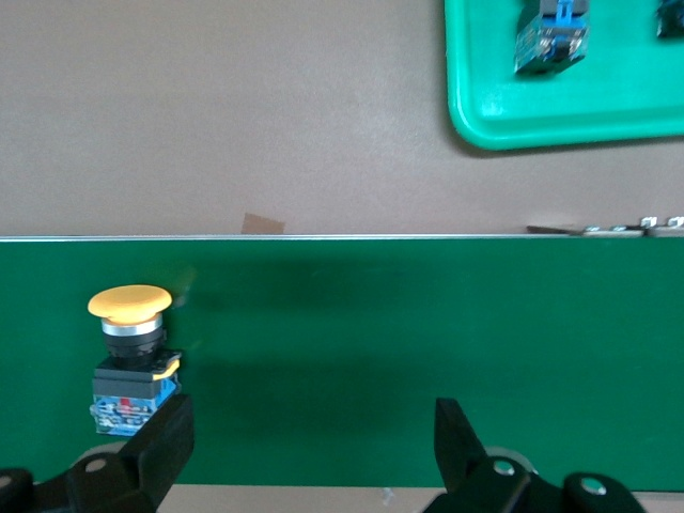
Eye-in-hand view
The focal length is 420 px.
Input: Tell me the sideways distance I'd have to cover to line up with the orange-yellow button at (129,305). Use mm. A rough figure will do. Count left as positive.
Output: 98
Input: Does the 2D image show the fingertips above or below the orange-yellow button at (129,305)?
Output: Below
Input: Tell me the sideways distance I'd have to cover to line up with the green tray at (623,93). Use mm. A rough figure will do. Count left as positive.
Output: -200
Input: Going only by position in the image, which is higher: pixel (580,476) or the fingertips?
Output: The fingertips
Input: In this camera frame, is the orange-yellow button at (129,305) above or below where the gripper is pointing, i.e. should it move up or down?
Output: up
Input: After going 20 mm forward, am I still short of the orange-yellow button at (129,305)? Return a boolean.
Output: True
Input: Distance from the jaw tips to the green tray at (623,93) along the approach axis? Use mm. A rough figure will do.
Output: 129
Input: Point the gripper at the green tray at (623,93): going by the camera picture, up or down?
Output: up
